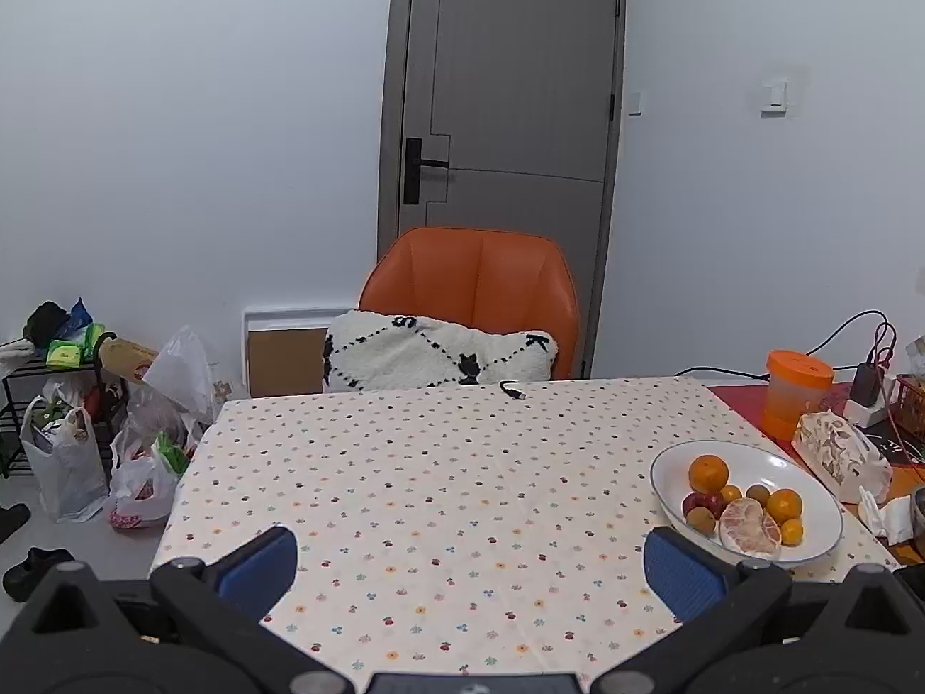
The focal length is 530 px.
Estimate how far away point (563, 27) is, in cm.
156.9
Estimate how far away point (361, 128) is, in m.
1.593
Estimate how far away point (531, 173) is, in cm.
180.0
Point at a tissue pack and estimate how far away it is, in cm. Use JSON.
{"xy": [839, 452], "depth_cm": 51.2}
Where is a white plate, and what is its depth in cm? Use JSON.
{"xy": [786, 472], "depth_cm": 50.5}
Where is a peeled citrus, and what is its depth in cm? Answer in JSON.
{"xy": [749, 526], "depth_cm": 42.5}
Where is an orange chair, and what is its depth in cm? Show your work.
Location: (480, 287)
Endpoints: (387, 250), (580, 318)
Apparent size = sqrt((580 - 387)^2 + (318 - 250)^2) = 205 px
Real size ≈ 45.4 cm
Depth = focal length * real size / apparent size = 530 * 45.4 / 205 = 117.4 cm
